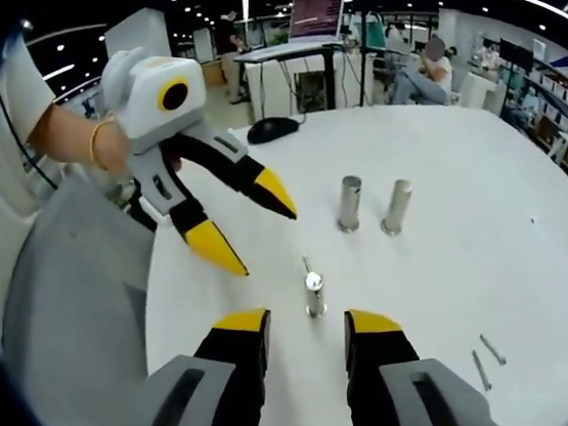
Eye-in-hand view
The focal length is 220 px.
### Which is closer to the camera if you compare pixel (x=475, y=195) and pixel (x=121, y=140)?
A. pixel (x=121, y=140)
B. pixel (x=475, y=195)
A

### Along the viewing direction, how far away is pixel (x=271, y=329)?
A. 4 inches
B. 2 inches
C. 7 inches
C

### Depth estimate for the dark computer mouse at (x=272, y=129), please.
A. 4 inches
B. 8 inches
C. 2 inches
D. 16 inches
D

